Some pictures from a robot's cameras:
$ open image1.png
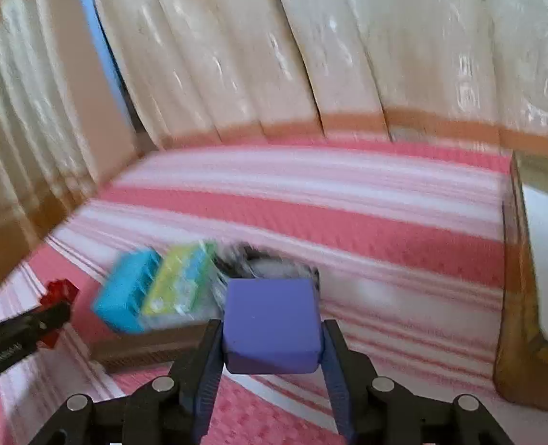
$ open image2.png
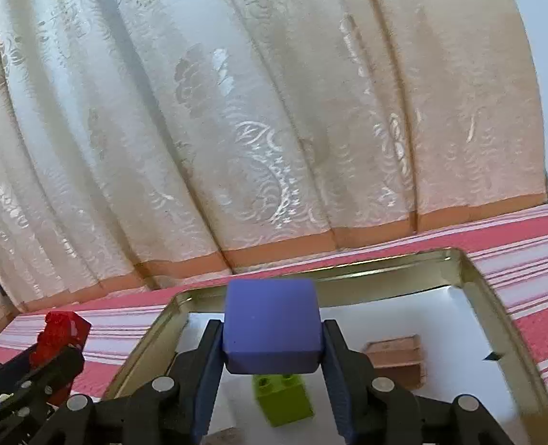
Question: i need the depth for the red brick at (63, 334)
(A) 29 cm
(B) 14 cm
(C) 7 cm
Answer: (B)

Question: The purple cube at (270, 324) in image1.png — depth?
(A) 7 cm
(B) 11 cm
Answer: (B)

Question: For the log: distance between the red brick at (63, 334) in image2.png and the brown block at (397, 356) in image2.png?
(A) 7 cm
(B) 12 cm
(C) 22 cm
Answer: (C)

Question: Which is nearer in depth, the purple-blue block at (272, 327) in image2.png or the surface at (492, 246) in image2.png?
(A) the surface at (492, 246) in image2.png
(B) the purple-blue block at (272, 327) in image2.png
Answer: (B)

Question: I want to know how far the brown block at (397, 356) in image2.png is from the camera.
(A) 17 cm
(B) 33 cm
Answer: (A)

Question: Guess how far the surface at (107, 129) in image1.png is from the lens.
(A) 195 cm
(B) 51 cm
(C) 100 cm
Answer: (B)

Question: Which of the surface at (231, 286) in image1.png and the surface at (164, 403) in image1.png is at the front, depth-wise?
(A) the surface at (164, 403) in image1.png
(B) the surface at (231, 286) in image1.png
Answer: (A)

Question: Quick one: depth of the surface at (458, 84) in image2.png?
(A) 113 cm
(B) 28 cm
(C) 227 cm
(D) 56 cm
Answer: (B)

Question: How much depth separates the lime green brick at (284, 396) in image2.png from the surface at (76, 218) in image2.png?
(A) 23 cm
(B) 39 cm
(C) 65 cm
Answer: (A)

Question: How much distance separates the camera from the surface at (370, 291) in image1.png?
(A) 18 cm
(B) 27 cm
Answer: (A)

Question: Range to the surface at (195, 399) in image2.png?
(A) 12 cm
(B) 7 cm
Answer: (B)

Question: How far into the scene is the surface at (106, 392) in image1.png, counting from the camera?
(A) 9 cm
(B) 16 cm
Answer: (B)

